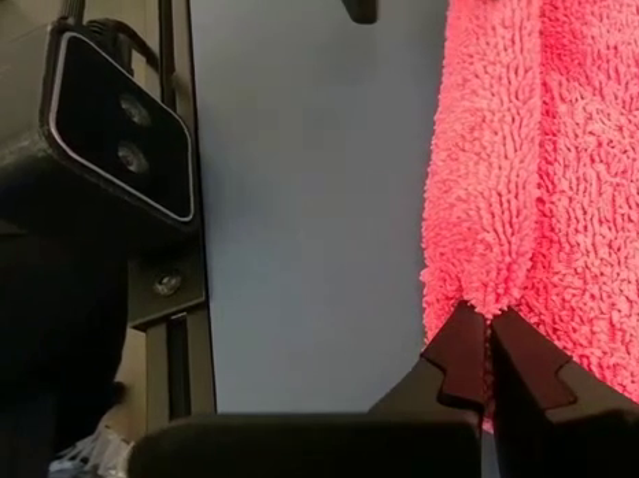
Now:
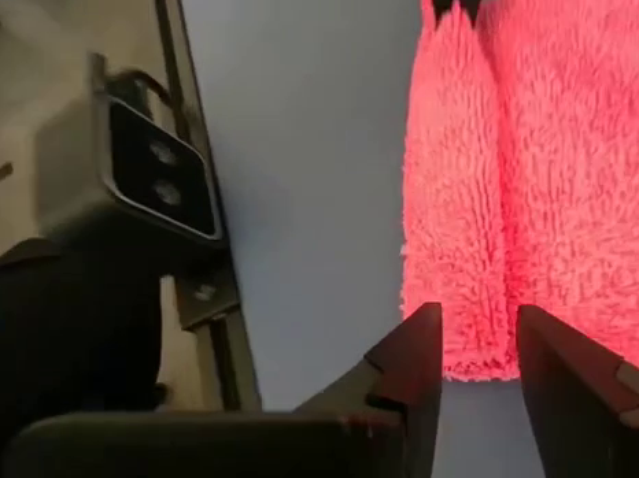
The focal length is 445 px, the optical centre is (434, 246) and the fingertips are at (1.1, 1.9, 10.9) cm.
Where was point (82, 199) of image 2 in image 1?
[17, 146]
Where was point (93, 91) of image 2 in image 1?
[59, 28]
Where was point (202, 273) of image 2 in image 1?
[165, 262]
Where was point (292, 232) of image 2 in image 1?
[280, 225]
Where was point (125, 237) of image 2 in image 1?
[68, 203]
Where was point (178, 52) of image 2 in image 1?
[177, 20]
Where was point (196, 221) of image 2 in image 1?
[167, 199]
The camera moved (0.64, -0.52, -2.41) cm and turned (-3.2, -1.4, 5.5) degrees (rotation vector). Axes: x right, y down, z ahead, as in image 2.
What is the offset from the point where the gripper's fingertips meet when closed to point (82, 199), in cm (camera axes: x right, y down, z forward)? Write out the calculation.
Same point in image 1: (17, 146)
Lens distortion: small
Without the rotation = (17, 146) rotated by (3.2, 1.4, -5.5) degrees = (24, 162)
Disparity in x = 24 − 82 = -58 px
Pixels from centre = 24 − 434 = -410 px
Depth = (focal length × move right − pixels from centre × move ahead) / disparity = (445 × 0.64 − (-410) × (-2.41)) / (-58) = (284.8 − 988.1) / (-58) = -703.3 / (-58) = 12.1 cm
Right of the camera = (x − centre x) × depth / focal length = (82 − 434) × 12.1 / 445 = -9.6 cm
Down from the camera = (y − centre y) × depth / focal length = (199 − 246) × 12.1 / 445 = -1.3 cm
Offset = (right, down, depth) − fingertips = (-9.6, -1.3, 12.1) − (1.1, 1.9, 10.9) = (-10.7, -3.2, 1.2) cm
Between the fingers? no
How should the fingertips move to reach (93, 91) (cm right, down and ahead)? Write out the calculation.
Same point in image 1: (59, 28)
Lens distortion: small
Without the rotation = (59, 28) rotated by (3.2, 1.4, -5.5) degrees = (47, 38)
Disparity in y = 38 − 91 = -53 px
Pixels from centre = 38 − 246 = -208 px
Depth = (focal length × move down − pixels from centre × move ahead) / disparity = (445 × (-0.52) − (-208) × (-2.41)) / (-53) = (-231.4 − 501.28) / (-53) = -732.68 / (-53) = 13.8 cm
Right of the camera ≈ -10.7 cm
Down from the camera ≈ -4.9 cm
Offset = (right, down, depth) − fingertips = (-10.7, -4.9, 13.8) − (1.1, 1.9, 10.9) = (-11.8, -6.8, 2.9) cm
Between the fingers? no
